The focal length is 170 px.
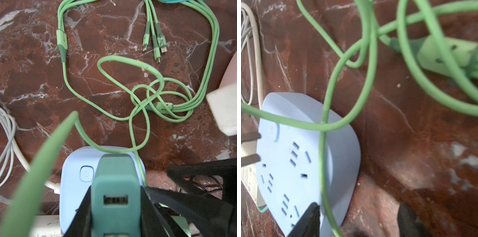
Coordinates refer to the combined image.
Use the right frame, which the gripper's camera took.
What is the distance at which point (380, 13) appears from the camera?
9.9 centimetres

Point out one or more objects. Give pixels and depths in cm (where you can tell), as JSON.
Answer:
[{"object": "light blue socket", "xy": [305, 150], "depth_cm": 10.4}, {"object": "green cable", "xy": [323, 171]}]

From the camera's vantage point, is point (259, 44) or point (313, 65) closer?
point (313, 65)

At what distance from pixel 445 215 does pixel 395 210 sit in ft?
0.095

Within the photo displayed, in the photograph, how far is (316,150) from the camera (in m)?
0.098

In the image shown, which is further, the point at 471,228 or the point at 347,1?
the point at 347,1

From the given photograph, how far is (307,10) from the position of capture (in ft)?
0.462

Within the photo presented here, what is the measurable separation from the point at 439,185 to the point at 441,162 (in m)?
0.011

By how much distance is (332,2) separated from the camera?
122mm

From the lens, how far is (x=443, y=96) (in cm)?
7.5

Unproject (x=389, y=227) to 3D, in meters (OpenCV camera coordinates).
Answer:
(0.019, 0.065, 0.107)

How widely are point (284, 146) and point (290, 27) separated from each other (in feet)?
0.356

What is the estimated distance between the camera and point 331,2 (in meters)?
0.123

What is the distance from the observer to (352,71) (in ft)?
0.380

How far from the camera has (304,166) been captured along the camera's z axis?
10.6 centimetres

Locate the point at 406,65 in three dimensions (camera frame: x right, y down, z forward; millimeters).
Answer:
(26, -27, 92)

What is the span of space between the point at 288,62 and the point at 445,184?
16.4cm

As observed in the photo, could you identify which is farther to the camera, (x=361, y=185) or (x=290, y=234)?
(x=361, y=185)
